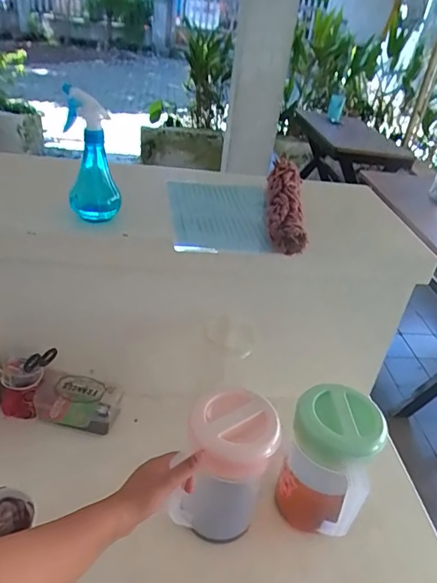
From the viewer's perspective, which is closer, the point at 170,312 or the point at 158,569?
the point at 158,569

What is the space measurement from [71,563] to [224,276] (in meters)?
0.482

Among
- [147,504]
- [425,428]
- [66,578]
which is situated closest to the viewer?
[66,578]

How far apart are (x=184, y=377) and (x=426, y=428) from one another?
1782 mm

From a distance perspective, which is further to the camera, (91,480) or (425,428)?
(425,428)

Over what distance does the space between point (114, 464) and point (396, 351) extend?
2095 mm

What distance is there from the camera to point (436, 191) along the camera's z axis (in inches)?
102.03

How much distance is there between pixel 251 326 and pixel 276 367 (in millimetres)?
125

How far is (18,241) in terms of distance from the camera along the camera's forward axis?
2.333ft

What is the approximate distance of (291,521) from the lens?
760 mm

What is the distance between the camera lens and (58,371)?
0.864 m

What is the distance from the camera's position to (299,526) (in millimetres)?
752

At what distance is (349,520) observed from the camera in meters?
0.631

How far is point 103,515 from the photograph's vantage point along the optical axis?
499 mm

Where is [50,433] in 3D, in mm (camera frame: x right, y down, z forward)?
(-316, 268, 849)

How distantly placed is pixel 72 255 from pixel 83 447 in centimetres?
38.1

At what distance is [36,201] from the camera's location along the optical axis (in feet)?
3.502

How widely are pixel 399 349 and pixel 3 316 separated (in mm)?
2299

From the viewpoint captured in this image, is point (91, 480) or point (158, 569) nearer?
point (158, 569)

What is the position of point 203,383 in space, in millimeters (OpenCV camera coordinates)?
(-30, 185, 913)

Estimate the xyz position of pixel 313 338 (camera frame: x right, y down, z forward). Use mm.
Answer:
(197, 97, 933)

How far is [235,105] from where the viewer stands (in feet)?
8.845

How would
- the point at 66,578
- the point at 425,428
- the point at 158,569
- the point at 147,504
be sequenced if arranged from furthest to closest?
the point at 425,428 → the point at 158,569 → the point at 147,504 → the point at 66,578
